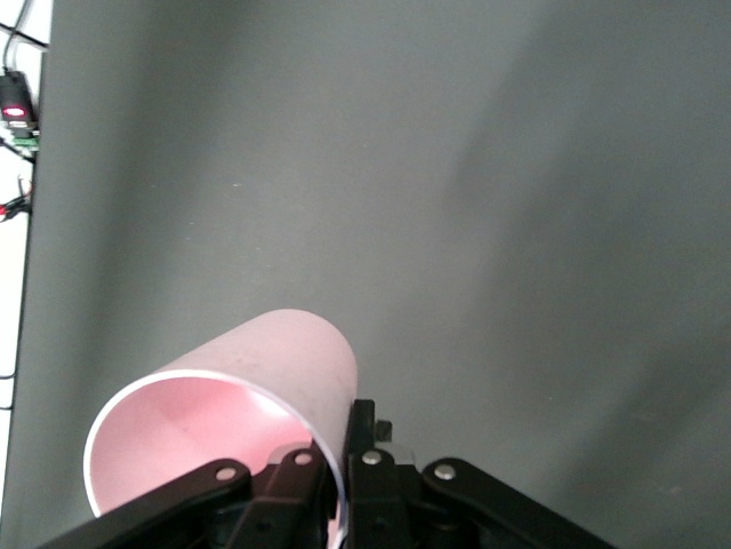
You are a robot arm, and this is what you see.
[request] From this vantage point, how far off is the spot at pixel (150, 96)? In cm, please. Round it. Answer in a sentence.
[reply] In this image, the depth of the spot at pixel (150, 96) is roughly 49 cm.
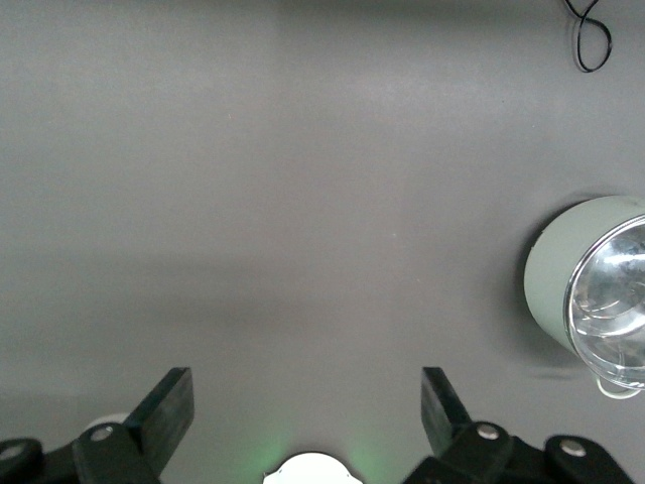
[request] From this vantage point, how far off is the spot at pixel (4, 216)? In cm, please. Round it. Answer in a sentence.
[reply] In this image, the depth of the spot at pixel (4, 216) is roughly 62 cm.
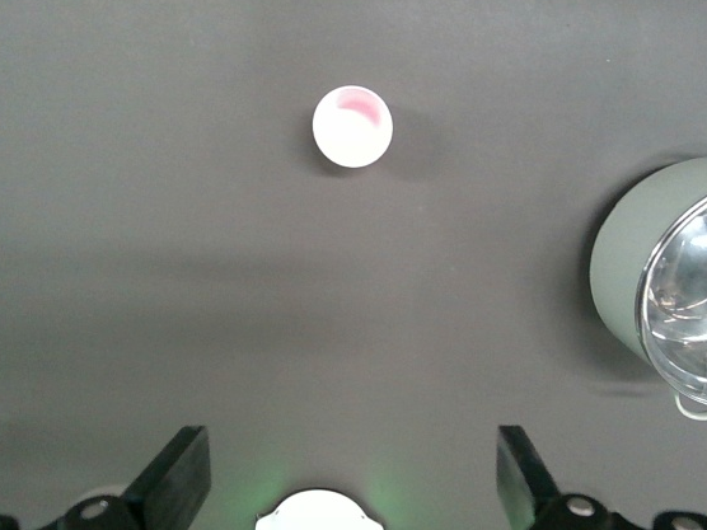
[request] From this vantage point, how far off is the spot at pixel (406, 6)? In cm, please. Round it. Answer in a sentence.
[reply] In this image, the depth of the spot at pixel (406, 6) is roughly 52 cm.
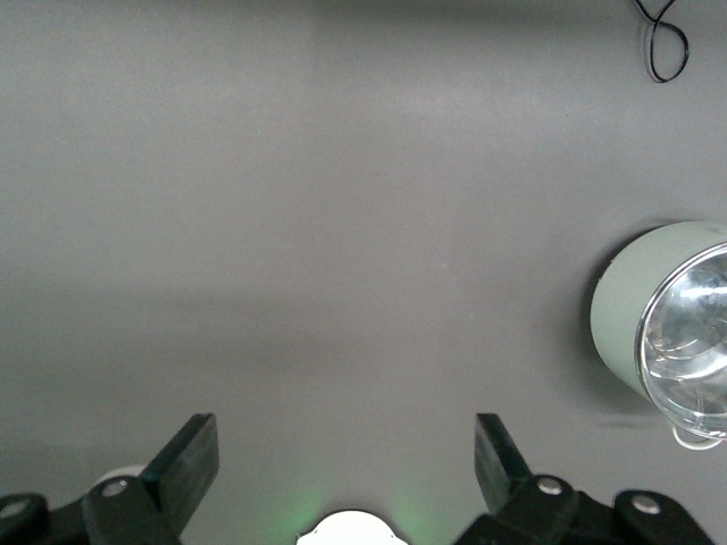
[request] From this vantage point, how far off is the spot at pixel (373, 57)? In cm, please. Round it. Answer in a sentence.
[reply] In this image, the depth of the spot at pixel (373, 57) is roughly 56 cm.
